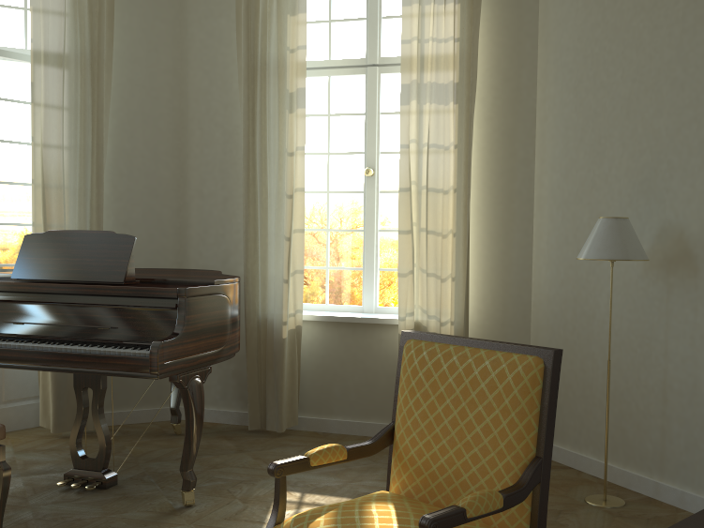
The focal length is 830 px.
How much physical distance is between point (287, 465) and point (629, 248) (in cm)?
242

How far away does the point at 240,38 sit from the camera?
604 centimetres

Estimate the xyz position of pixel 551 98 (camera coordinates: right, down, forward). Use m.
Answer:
(1.30, -1.07, 5.37)

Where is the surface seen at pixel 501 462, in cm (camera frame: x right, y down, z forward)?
(46, 61, 252)

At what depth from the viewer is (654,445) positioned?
179 inches

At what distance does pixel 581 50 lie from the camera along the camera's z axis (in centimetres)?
511

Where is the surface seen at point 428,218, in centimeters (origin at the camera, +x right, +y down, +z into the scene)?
(52, -30, 560)

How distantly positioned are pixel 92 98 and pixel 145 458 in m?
2.54

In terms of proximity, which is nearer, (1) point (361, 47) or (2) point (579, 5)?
(2) point (579, 5)

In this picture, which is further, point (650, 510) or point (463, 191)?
point (463, 191)

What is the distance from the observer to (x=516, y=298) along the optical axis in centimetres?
558

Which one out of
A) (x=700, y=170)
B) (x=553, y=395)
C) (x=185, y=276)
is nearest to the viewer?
(x=553, y=395)

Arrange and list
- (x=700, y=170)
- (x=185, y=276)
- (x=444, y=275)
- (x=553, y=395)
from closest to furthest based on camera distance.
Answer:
1. (x=553, y=395)
2. (x=700, y=170)
3. (x=185, y=276)
4. (x=444, y=275)

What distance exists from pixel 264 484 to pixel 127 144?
2.85 meters

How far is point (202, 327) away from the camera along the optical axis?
434 cm

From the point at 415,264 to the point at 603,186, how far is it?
1.42 meters

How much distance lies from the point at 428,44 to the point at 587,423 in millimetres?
2674

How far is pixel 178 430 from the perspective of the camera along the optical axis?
5947mm

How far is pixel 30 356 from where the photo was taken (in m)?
4.28

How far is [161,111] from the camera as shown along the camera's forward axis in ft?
20.9

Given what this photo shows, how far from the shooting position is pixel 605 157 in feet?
16.1

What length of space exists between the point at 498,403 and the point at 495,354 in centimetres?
16
